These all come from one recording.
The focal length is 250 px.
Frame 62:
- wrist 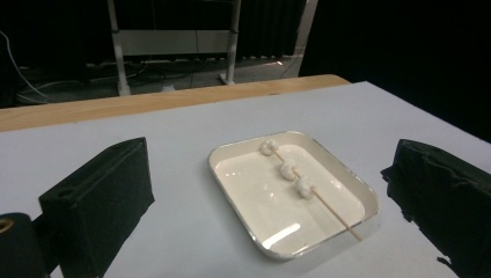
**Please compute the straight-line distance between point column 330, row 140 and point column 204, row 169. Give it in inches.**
7.7 inches.

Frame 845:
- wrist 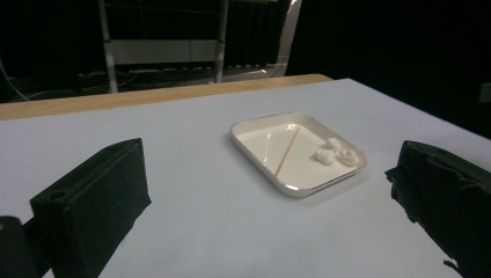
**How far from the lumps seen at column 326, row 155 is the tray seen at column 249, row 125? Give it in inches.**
4.7 inches.

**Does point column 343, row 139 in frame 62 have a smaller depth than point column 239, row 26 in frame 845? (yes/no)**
Yes.

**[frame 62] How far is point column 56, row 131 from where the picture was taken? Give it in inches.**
12.3 inches.

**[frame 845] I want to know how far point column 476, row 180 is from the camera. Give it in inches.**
2.4 inches.

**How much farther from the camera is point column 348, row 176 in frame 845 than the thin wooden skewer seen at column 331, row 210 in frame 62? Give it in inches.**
2.8 inches.

